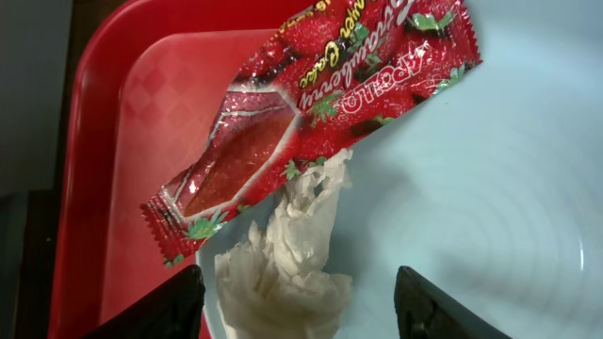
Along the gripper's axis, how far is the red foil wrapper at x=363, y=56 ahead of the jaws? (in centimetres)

That'd be 3.8 cm.

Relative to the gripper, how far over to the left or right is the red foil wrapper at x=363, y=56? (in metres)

Roughly 0.022 m to the right.

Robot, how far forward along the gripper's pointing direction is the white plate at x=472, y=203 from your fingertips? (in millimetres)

I'd say 25 mm.

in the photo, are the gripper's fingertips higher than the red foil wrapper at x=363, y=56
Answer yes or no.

No.

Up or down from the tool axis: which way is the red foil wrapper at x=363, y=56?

Move up.

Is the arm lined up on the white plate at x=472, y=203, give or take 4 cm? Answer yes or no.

no

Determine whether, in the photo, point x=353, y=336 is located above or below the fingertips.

In the photo, point x=353, y=336 is below the fingertips.

